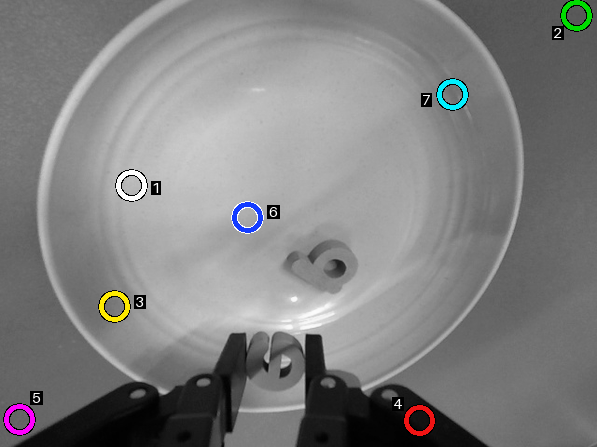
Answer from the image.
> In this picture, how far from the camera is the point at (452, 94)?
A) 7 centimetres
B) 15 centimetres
B
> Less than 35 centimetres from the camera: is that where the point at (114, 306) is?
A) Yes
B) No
A
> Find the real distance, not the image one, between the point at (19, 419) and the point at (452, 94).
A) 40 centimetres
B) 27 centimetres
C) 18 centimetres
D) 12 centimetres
B
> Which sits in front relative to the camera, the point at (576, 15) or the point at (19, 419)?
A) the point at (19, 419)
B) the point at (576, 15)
B
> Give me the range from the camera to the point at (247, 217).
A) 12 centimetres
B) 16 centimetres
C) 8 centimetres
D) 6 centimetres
B
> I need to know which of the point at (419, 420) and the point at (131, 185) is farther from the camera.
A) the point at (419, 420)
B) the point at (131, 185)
B
